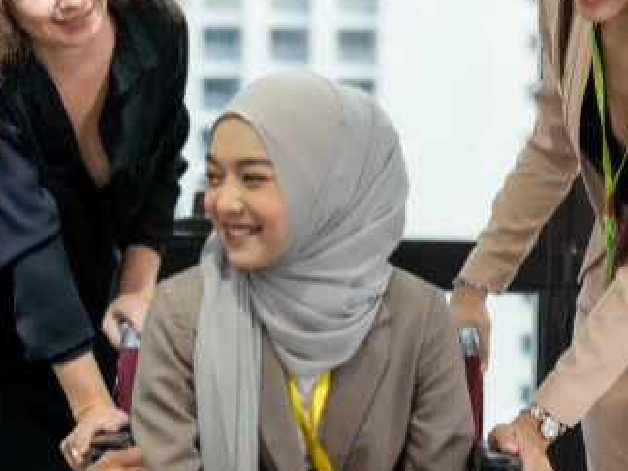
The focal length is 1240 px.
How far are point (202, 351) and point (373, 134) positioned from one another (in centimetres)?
46

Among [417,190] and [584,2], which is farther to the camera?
[417,190]

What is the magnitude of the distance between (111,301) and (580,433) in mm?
1136

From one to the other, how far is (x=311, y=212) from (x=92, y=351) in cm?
51

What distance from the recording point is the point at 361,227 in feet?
6.77

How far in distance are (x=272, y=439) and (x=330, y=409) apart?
0.11 metres

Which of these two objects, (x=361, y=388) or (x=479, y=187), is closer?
(x=361, y=388)

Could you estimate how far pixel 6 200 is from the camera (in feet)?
7.09

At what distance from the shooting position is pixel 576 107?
7.14ft

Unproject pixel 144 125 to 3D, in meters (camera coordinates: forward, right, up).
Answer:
(2.32, -0.32, 0.21)

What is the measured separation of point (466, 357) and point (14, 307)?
80 centimetres

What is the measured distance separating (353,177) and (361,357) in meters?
0.30

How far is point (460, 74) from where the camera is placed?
289 cm

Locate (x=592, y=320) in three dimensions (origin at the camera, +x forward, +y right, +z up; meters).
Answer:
(2.06, 0.45, -0.14)

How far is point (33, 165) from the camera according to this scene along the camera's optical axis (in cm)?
219

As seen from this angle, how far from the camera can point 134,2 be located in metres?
2.34

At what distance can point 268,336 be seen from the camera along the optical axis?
207 cm

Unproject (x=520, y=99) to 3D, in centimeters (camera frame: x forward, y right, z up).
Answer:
(290, 47, 31)

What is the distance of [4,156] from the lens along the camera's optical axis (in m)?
2.17

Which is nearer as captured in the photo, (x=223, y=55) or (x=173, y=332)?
(x=173, y=332)

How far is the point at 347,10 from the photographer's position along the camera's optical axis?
2884 millimetres
